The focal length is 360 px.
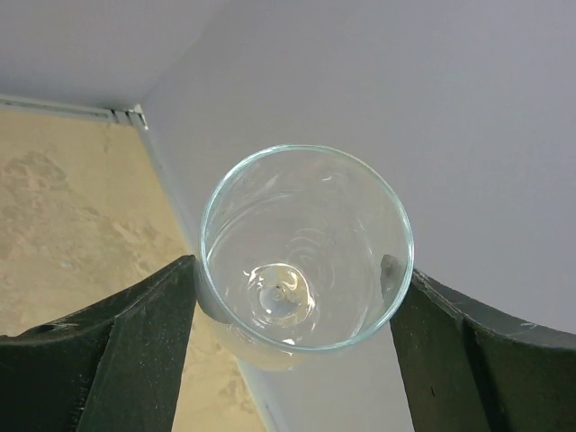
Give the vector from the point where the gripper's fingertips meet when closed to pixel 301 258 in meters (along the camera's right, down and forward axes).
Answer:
(0.005, 0.001, 0.035)

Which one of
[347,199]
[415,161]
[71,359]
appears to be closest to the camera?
[71,359]

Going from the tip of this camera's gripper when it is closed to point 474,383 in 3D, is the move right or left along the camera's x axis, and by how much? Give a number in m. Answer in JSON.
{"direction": "right", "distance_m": 0.035}

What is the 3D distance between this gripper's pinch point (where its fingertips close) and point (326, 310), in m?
0.04

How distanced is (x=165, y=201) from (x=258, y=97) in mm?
257

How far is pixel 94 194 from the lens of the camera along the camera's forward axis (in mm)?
550

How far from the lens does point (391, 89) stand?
18.32 inches

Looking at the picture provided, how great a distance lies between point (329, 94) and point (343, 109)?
0.03m

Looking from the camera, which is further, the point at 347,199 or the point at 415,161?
the point at 415,161

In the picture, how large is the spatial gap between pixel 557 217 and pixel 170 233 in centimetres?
56.8

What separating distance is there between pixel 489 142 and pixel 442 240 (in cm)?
13.1

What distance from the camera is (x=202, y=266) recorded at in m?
0.14

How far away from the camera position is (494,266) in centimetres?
42.6

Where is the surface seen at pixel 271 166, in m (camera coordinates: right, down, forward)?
(-0.010, -0.024, 0.154)

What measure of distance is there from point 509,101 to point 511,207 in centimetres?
12.1

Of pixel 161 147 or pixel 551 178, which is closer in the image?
pixel 551 178

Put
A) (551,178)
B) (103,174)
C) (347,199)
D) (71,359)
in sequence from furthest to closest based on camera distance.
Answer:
(103,174)
(551,178)
(347,199)
(71,359)

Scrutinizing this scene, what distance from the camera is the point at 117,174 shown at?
601 mm

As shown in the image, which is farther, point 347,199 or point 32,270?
point 32,270

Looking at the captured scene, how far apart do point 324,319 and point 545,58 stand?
393mm

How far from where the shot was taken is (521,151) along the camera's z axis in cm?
39.8

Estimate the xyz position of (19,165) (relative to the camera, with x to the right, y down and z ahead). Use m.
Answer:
(-0.381, -0.078, 0.482)

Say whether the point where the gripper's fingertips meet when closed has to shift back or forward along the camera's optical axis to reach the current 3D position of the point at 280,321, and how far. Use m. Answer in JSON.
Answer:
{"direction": "forward", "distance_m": 0.029}

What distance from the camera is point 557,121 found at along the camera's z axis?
1.236 feet

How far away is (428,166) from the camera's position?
0.45 meters

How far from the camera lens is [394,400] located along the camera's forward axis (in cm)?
51.8

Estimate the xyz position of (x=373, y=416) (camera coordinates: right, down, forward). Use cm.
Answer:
(12.1, 29.9, 53.8)
